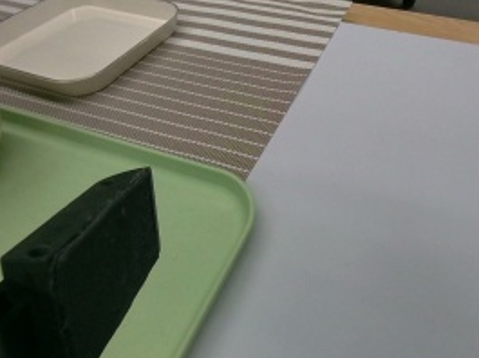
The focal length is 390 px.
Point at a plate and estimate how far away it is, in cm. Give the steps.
Pixel: (71, 42)
Edge pixels: (6, 77), (158, 1)
Span in pixels = sqrt((158 - 6)^2 + (77 - 1)^2) = 170 px
True span ≈ 15.6 cm
Distance from the camera = focal length * true span / span in pixels = 390 * 15.6 / 170 = 35.8 cm
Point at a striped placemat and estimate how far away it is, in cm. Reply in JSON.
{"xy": [196, 103], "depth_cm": 30.2}
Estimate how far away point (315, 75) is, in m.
0.329
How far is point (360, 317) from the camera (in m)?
0.186
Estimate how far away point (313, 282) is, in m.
0.198
